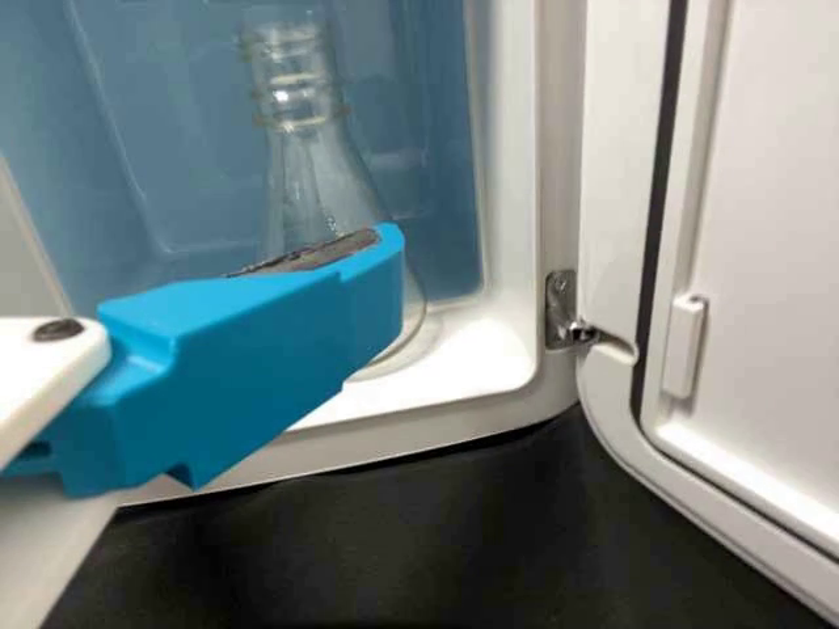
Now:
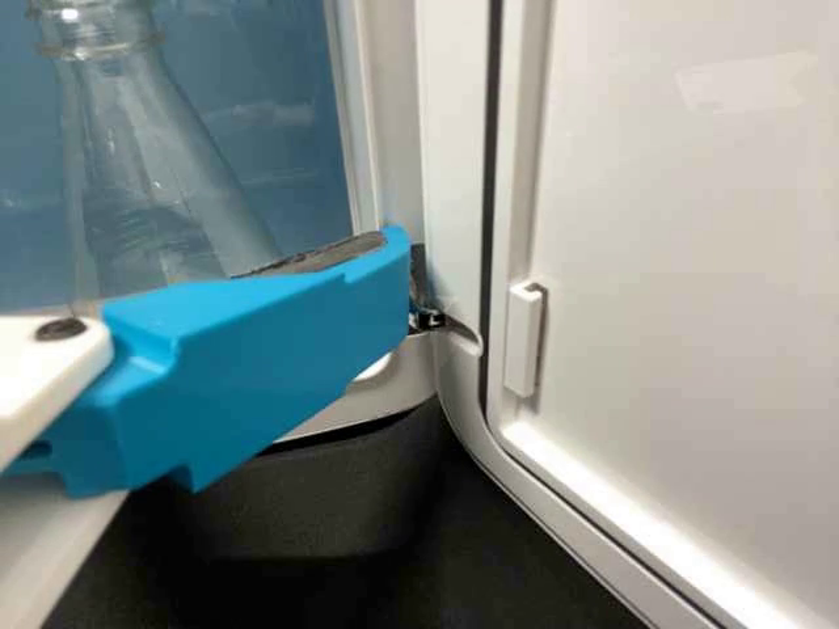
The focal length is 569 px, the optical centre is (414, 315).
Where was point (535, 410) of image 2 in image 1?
[689, 412]
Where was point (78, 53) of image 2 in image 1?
[286, 126]
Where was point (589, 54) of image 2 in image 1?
[757, 107]
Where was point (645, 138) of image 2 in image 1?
[812, 171]
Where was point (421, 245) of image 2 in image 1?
[572, 270]
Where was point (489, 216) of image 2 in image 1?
[653, 241]
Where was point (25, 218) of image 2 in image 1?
[177, 263]
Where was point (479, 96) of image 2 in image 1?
[647, 143]
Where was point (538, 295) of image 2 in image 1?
[700, 306]
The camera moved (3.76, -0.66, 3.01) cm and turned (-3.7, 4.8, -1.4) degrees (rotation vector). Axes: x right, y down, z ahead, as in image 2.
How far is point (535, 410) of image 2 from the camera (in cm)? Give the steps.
Same point in image 1: (689, 412)
Lens distortion: small
With the camera's turn undone = (689, 412) rotated by (3.7, -4.8, 1.4) degrees = (628, 378)
Disparity in x = 628 - 535 = 93 px
Pixels from centre = 628 - 414 = 214 px
Depth = (focal length * move right - pixels from centre * move ahead) / disparity = (569 * 3.76 - 214 * 3.01) / 93 = (2139.44 - 644.14) / 93 = 1495.3 / 93 = 16.1 cm
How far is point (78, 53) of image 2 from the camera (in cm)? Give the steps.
Same point in image 1: (286, 126)
Lens distortion: small
With the camera's turn undone = (286, 126) rotated by (3.7, -4.8, 1.4) degrees = (236, 75)
Disparity in x = 236 - 78 = 158 px
Pixels from centre = 236 - 414 = -178 px
Depth = (focal length * move right - pixels from centre * move ahead) / disparity = (569 * 3.76 - (-178) * 3.01) / 158 = (2139.44 - (-535.78)) / 158 = 2675.22 / 158 = 16.9 cm
